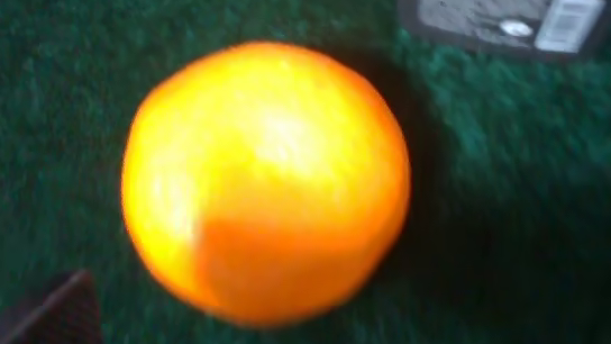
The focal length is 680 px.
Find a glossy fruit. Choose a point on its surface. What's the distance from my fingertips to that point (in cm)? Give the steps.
Where the fingertips would meet: at (354, 314), depth ≈ 12.4 cm
Glossy fruit: at (266, 180), depth ≈ 15.9 cm
Forward = object depth - fingertip depth = 15.9 - 12.4 = 3.5 cm
Right of the fingertips ≈ -2.0 cm
Down from the fingertips ≈ -2.3 cm
Straight-line distance = sqrt(forward^2 + right^2 + down^2) = sqrt(3.5^2 + (-2.0)^2 + (-2.3)^2) = 4.6 cm
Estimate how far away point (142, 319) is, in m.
0.208
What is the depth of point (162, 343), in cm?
20.6
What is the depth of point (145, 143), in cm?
17.0
